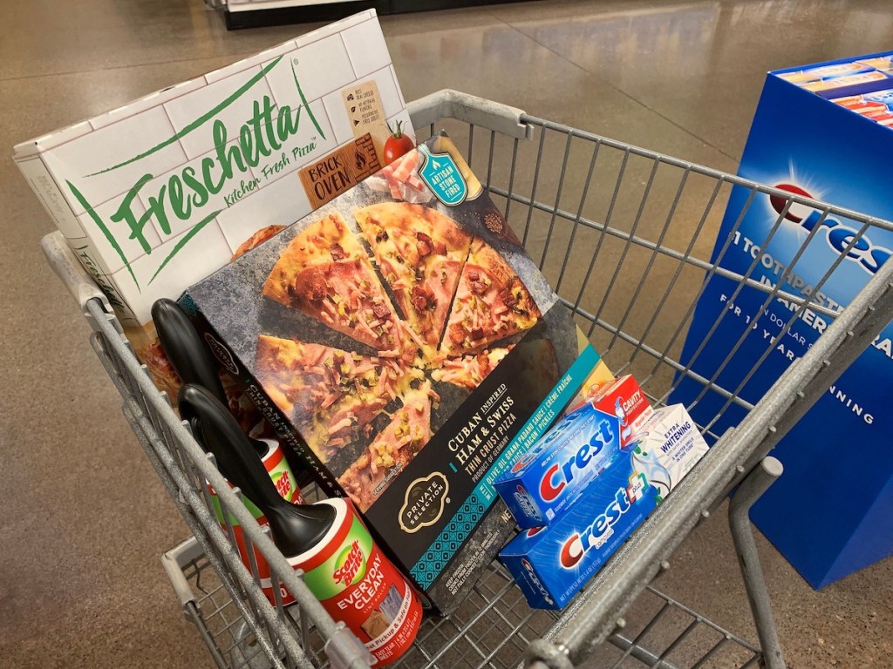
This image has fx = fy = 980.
Pixel (603, 451) is how far from the blue crest toothpaste carton at (604, 511)? Answer in centimeters.
4.1cm
What's the camera depth reading for the blue crest toothpaste carton at (604, 511)? Answer in centimeters.
64.9cm
With pixel (603, 451) as zero, what's the depth of pixel (891, 409)? Answer in centimeters.
21.1cm
From the camera, how far is pixel (555, 372)? Answer in centimeters.
74.6cm
Work out how far pixel (190, 101) is from the camera's viewpoint. Answer in centimeters.
62.1cm
